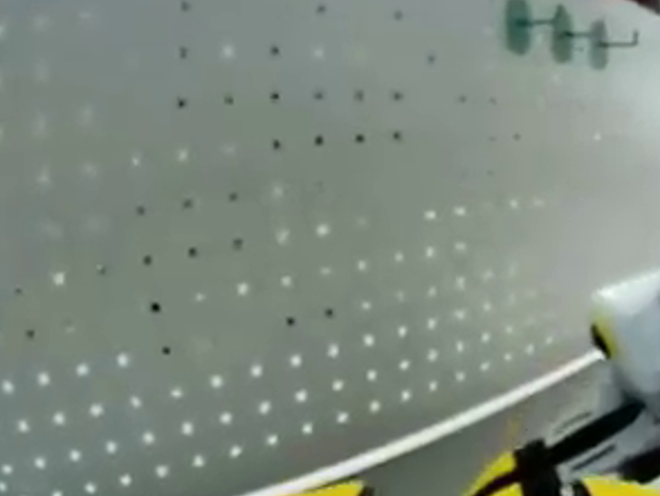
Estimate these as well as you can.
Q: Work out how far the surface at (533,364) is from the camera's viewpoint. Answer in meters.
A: 0.386
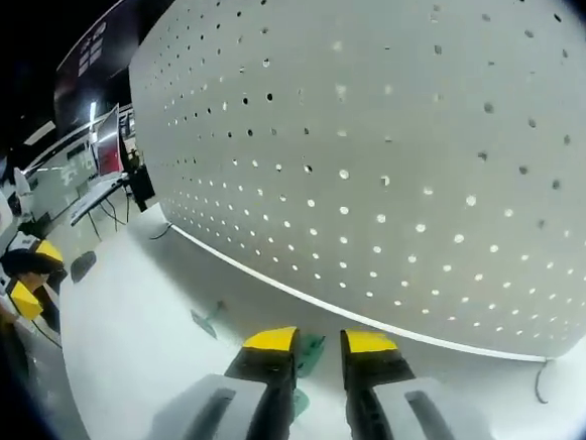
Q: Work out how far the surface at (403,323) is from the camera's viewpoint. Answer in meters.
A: 0.160
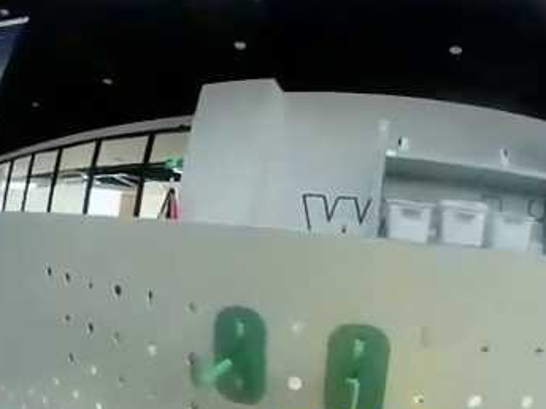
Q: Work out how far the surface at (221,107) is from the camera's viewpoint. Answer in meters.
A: 2.973
